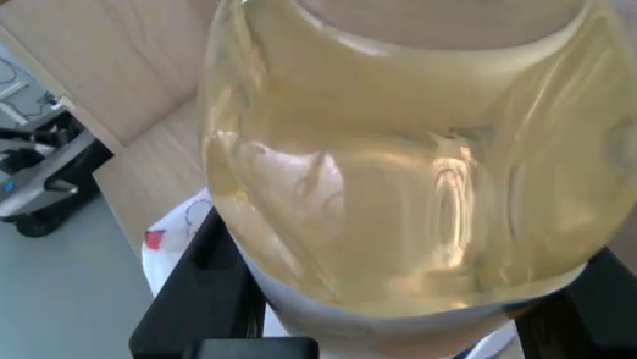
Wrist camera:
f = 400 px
- How far away does point 138,120 sit from the point where this was shot in cm? Roughly is fine.
- Maybe 70 cm.
- In the actual world, point 94,243 is how far from point 75,50 in cm? Roughly is fine.
- Roughly 125 cm in a straight line.
- distance from point 188,17 to point 136,152 in cm? Roughly is fine.
- Approximately 24 cm.
- Checking: how far is point 145,72 from point 138,120 in cm? Roughly is fine.
- approx 9 cm
- What distance separates point 145,72 from the camera in cm? Roughly is fine.
- I'd estimate 67 cm.
- Nearer to camera: point 94,243, or point 159,68?
- Point 159,68 is closest.
- distance from camera to point 136,152 in cm? Roughly is fine.
- That's 68 cm.
